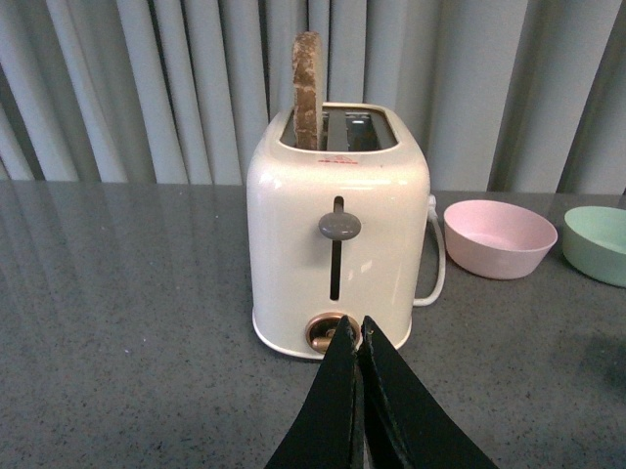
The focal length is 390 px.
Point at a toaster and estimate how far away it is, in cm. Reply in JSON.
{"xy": [337, 212], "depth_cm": 22.8}
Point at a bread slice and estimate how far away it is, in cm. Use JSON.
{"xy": [307, 46], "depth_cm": 28.1}
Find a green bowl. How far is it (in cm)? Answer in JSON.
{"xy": [594, 230], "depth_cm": 47.6}
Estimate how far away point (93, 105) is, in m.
0.56
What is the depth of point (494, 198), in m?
0.60
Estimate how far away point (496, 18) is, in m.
0.48
